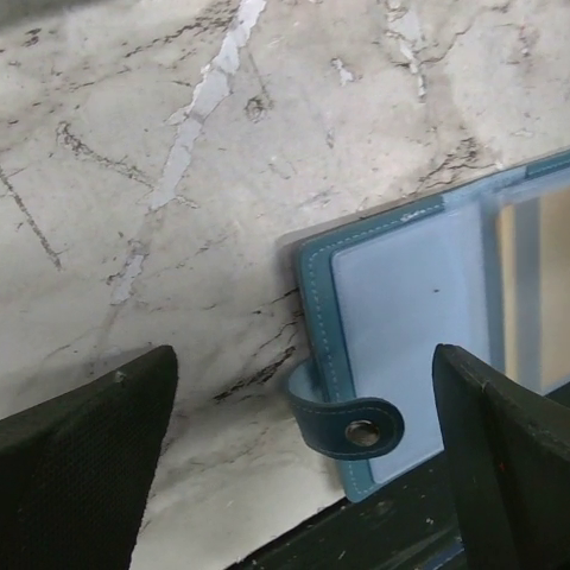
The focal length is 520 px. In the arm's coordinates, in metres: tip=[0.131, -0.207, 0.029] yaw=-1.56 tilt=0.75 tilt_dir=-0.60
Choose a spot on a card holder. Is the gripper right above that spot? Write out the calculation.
Card holder: at (480, 270)
Where the gripper would land: (276, 333)
Error right in the image ≈ 0.077 m
Error up in the image ≈ 0.014 m
Image right, in the arm's axes = (cos(yaw), sin(yaw)) = (cos(-1.56), sin(-1.56)) = (0.011, -1.000)
Image up, in the arm's axes = (-sin(yaw), cos(yaw)) = (1.000, 0.011)
Move = error right · image right + error up · image up = 0.077 · (0.011, -1.000) + 0.014 · (1.000, 0.011) = (0.015, -0.077) m
Target = tip + move = (0.131, -0.207) + (0.015, -0.077) = (0.146, -0.284) m
Length of the move = √(0.015² + (-0.077)²) = 0.078 m
Lined up (within 0.02 m)? 0.078 ≥ 0.02, so no
